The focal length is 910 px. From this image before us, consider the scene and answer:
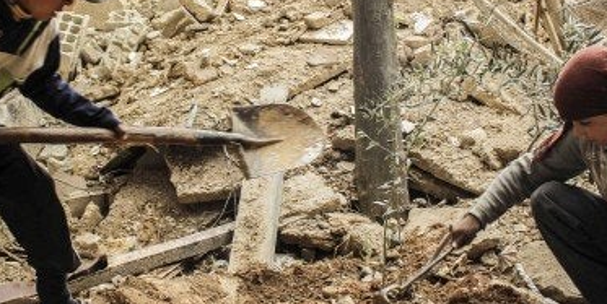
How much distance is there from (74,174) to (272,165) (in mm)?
1930

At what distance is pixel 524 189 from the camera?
139 inches

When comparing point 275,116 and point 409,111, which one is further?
point 409,111

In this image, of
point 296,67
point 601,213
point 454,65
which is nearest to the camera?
point 601,213

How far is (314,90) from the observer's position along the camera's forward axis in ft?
19.1

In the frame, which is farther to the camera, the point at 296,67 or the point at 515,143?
the point at 296,67

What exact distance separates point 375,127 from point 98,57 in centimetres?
378

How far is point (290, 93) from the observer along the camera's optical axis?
5751mm

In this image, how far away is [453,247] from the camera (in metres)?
3.50

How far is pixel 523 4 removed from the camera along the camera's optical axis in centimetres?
711

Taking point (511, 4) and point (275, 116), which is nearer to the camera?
point (275, 116)

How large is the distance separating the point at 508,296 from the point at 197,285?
130 centimetres

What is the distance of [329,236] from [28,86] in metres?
1.86

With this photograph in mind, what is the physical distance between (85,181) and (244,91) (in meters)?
1.16

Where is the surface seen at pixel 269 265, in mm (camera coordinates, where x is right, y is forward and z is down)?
(-160, 4230, 528)

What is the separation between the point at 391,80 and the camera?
455 cm

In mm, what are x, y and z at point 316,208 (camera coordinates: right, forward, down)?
(65, 4683, 292)

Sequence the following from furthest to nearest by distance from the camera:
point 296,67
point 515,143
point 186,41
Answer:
point 186,41 → point 296,67 → point 515,143

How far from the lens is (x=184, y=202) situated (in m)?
5.04

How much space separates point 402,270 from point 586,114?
1.23 m

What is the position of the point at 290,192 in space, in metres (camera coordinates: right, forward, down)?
(-0.07, 4.84, 0.22)

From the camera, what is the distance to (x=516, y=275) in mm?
3932

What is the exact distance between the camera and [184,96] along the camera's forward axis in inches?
238
